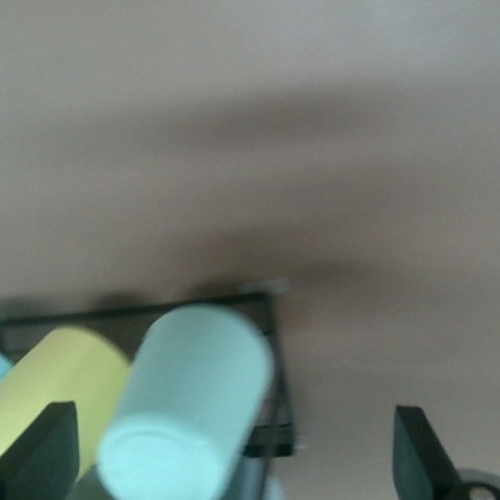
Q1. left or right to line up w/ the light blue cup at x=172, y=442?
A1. left

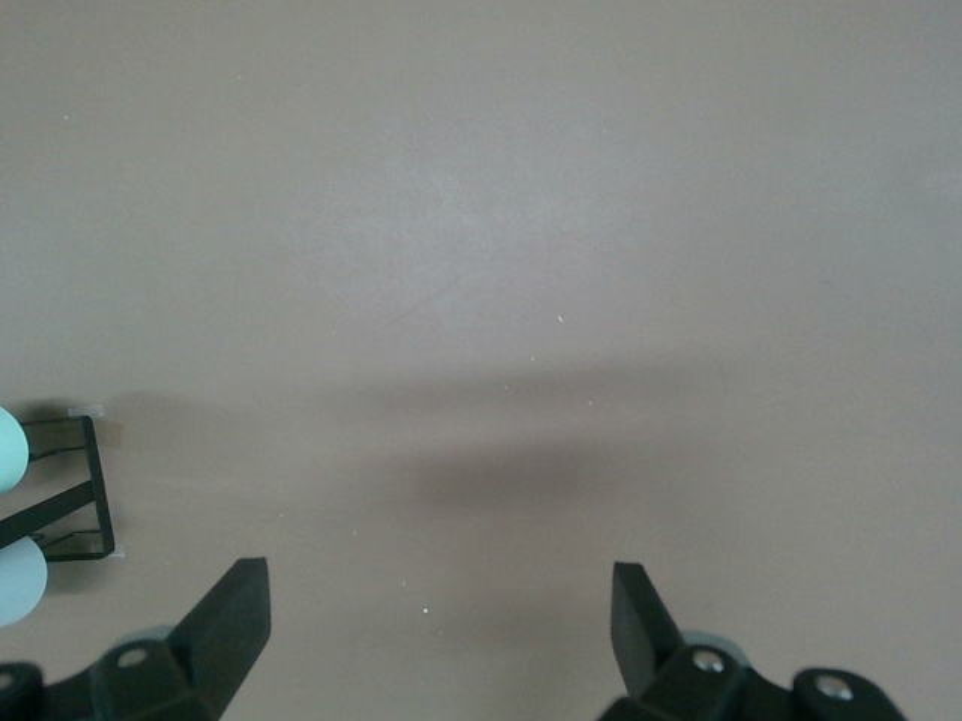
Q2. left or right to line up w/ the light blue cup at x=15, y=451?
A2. left

